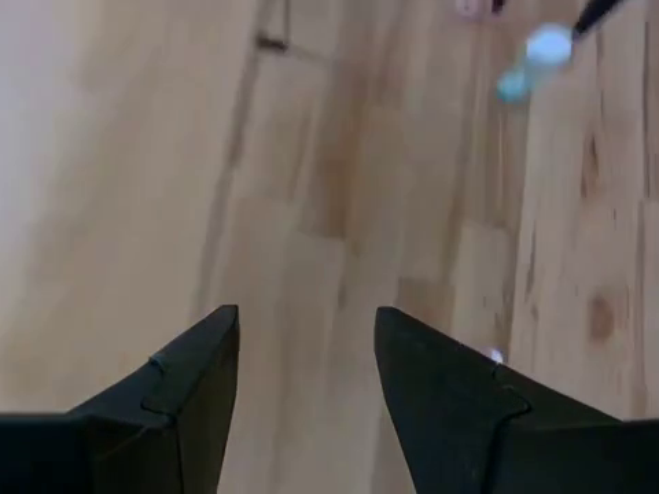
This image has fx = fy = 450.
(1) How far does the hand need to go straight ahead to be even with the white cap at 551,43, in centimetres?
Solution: 23.9 cm.
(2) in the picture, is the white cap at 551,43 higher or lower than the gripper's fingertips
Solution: Higher.
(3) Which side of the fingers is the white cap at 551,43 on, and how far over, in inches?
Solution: 7.1 in right.
